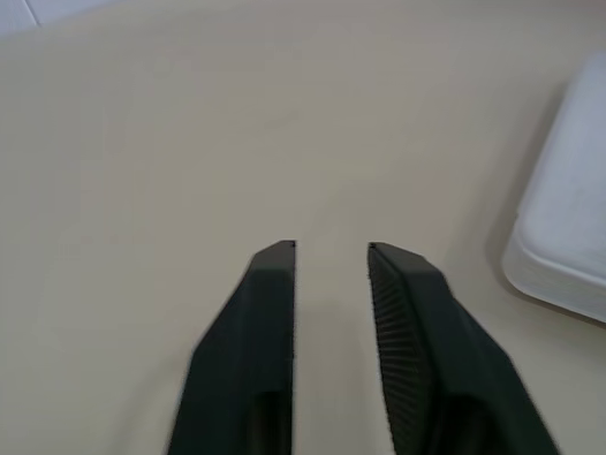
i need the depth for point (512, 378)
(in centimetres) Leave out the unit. 6.3
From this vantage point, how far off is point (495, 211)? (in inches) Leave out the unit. 7.0
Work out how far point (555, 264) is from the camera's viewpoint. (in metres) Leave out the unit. 0.137
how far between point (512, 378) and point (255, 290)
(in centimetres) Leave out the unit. 4.0
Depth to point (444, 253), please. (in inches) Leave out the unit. 6.5
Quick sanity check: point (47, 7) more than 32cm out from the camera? Yes
